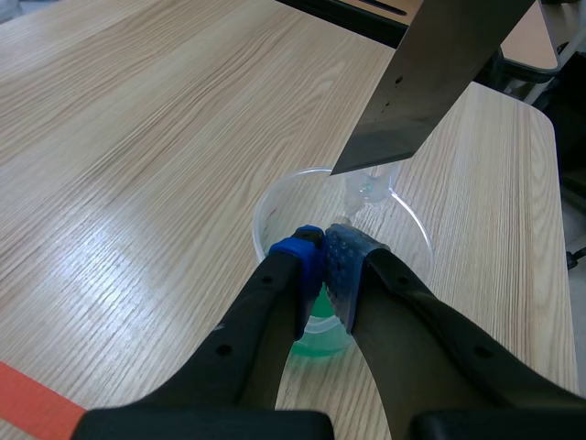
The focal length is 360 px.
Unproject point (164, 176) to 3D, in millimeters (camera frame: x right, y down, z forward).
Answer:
(-109, -42, 298)

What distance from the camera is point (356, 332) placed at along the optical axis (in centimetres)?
10.8

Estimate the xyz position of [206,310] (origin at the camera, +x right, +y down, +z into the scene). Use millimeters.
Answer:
(-59, 55, 238)

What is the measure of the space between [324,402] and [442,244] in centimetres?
16.9

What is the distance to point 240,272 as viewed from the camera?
25.9 cm

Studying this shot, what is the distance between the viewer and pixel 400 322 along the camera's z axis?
8.5 cm

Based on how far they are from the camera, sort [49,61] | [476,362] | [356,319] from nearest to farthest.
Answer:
[476,362] < [356,319] < [49,61]

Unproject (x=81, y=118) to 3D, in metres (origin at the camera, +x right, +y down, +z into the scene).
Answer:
(-0.193, -0.098, 0.321)

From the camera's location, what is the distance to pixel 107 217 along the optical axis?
0.27 metres

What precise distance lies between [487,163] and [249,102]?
265 mm

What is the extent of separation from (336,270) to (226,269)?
15.6 cm

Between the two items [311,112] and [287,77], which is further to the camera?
[287,77]

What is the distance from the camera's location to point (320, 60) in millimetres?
451

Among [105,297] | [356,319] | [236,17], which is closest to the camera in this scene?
[356,319]

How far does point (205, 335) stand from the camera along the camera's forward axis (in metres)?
0.23

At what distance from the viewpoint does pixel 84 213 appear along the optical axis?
0.27 m

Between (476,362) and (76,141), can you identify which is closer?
(476,362)

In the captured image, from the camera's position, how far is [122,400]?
0.20 m

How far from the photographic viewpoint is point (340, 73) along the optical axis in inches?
17.36

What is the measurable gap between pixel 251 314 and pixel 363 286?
1.52 inches

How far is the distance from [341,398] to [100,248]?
0.19 metres

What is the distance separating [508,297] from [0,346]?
0.35m

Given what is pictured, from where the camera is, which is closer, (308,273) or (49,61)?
(308,273)
